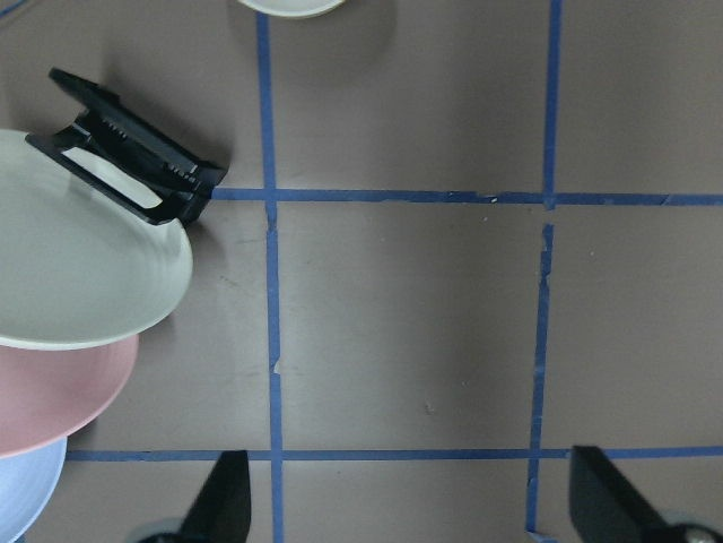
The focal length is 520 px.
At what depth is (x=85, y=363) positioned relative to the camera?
0.397 meters

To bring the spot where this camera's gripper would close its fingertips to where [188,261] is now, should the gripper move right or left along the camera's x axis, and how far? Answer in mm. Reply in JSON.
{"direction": "left", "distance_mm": 149}

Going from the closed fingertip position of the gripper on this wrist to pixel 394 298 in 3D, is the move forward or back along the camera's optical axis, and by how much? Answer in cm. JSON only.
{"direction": "forward", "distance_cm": 30.8}

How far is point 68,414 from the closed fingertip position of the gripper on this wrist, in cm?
29.6

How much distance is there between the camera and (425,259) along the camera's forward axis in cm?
46.3

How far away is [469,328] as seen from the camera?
0.475 metres

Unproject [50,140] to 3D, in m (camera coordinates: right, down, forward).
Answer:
(-0.239, -0.101, 0.398)

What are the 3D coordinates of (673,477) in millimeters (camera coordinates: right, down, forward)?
(300, 198, 507)

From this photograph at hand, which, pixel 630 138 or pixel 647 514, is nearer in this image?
pixel 647 514

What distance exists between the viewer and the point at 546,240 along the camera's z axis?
1.522ft

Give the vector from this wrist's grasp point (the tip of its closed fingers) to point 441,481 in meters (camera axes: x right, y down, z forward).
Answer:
(0.061, 0.140, 0.339)

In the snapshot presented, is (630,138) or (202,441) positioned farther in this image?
(202,441)

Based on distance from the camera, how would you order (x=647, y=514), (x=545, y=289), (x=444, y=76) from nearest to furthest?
(x=647, y=514) → (x=444, y=76) → (x=545, y=289)

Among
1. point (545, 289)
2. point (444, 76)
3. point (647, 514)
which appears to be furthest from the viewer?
point (545, 289)

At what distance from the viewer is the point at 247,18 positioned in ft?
1.393

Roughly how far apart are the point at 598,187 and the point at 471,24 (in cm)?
17.6

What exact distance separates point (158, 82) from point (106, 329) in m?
0.214

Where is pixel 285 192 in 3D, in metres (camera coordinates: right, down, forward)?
(-0.068, -0.069, 0.449)

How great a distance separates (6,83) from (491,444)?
52.6 cm

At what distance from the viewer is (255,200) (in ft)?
1.475

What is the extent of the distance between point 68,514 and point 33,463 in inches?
3.28

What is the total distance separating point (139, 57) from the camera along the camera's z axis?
42.7 cm

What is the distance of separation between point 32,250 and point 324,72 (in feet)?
0.845

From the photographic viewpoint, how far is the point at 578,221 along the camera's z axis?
46.2 centimetres

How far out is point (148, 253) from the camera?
1.381 feet

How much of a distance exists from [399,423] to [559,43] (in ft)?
1.180
